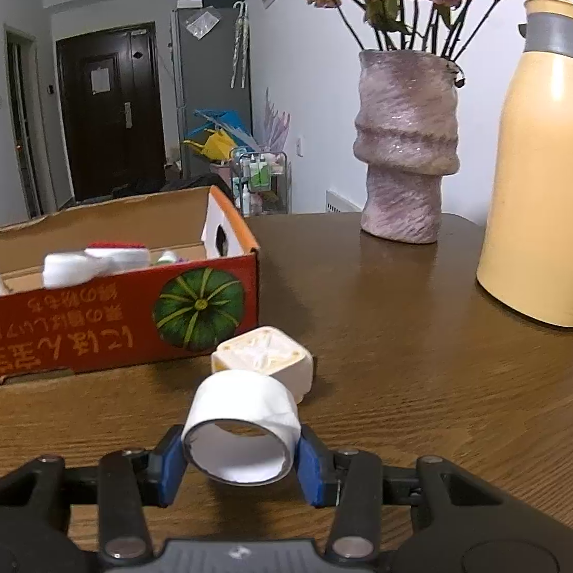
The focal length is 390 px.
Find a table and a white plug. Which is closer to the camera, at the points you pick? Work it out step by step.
Table: at (421, 362), depth ≈ 24.7 cm
White plug: at (266, 358), depth ≈ 20.5 cm
Comparison: 20.5 < 24.7
Closer to the camera: white plug
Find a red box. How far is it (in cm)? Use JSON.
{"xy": [58, 346], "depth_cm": 23.5}
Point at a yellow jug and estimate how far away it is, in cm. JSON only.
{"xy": [552, 175], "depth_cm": 21.9}
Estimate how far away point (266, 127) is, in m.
2.120
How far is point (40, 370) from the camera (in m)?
0.243
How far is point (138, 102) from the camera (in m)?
3.729
